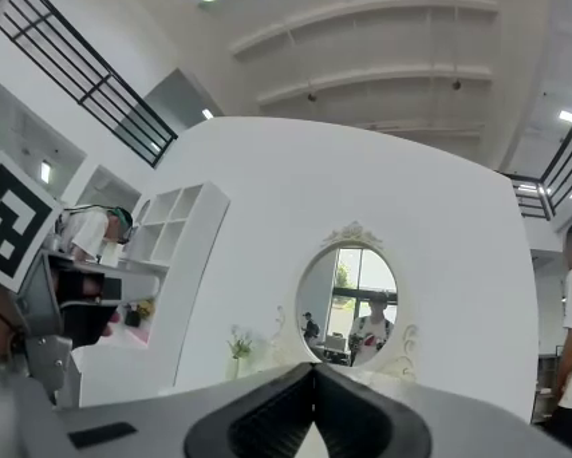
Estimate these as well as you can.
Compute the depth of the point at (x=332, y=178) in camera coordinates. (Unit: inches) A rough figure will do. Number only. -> 48
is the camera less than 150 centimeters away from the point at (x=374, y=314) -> yes
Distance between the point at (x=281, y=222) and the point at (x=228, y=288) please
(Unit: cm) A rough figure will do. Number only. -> 49
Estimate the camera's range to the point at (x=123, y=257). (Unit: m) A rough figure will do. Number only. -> 1.48
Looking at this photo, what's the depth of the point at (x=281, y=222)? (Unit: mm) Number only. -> 1195
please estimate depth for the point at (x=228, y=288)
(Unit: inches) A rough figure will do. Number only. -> 44
